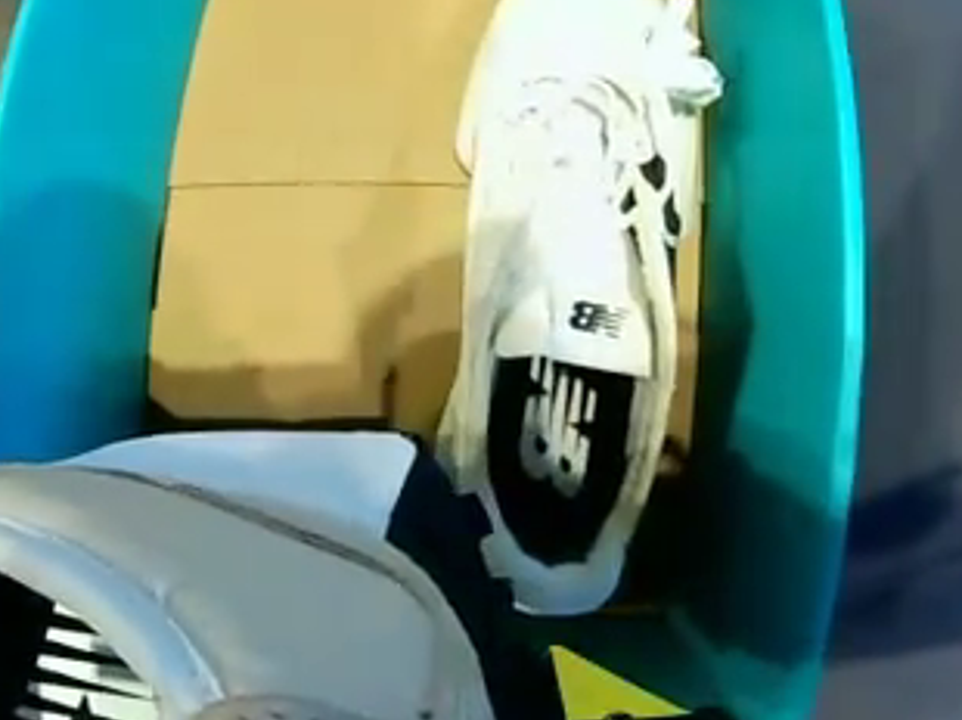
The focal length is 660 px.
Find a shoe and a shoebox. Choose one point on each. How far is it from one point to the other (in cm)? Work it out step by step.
Shoe: at (594, 82), depth ≈ 22.9 cm
Shoebox: at (221, 231), depth ≈ 30.8 cm
Gap across the image ≈ 18.1 cm
Depth gap = 30.8 − 22.9 = 7.9 cm
Straight-line distance = √(gap across the image² + depth gap²) = √(18.1² + 7.9²) = 19.7 cm
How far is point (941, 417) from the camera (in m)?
0.324
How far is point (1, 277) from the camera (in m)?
0.186
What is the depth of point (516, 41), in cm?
23.8
